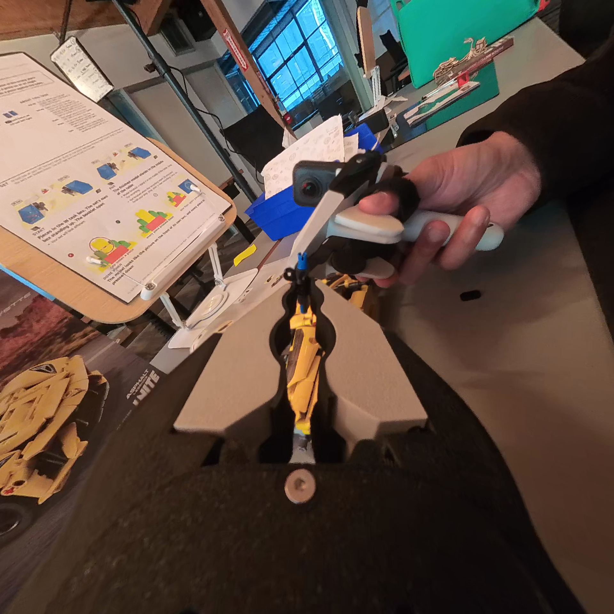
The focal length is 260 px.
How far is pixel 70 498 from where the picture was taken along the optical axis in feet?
1.03

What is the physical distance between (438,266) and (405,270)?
0.03 meters

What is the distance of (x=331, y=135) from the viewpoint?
23.30 inches

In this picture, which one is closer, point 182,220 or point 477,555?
point 477,555

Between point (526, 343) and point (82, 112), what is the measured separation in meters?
0.73

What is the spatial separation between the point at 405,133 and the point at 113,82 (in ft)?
15.01

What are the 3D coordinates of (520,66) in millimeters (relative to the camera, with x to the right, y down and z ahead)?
(488, -548, 588)

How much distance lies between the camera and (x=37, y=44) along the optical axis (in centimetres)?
285.6

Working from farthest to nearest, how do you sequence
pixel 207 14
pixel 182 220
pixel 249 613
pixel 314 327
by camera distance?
pixel 207 14 > pixel 182 220 > pixel 314 327 > pixel 249 613

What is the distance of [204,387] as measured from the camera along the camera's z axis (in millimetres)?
74

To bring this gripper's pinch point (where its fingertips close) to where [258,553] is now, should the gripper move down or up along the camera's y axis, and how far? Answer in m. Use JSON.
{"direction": "down", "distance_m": 0.054}

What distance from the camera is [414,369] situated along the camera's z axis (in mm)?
80

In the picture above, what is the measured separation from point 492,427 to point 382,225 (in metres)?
0.14

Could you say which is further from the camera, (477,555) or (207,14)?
(207,14)

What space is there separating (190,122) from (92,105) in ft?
15.78

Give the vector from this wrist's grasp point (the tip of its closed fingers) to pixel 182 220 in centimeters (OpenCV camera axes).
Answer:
(-23.0, -14.6, 32.2)

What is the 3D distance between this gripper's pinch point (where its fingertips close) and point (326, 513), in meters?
0.12

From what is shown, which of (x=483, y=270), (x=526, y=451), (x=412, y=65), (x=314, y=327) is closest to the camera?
(x=526, y=451)

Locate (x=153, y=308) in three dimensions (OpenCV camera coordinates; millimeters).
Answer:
(-1539, 11, 2574)

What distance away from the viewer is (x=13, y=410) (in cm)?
29.9

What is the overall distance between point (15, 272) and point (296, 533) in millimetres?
489

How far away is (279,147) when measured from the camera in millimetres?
1472

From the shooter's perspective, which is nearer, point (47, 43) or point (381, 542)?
point (381, 542)

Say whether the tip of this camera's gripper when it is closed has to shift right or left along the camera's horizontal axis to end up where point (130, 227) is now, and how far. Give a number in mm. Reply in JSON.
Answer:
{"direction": "left", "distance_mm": 292}

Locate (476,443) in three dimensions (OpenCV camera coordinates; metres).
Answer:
(0.040, 0.032, 0.061)

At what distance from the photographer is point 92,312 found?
36.5 cm

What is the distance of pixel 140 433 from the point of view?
2.45 inches
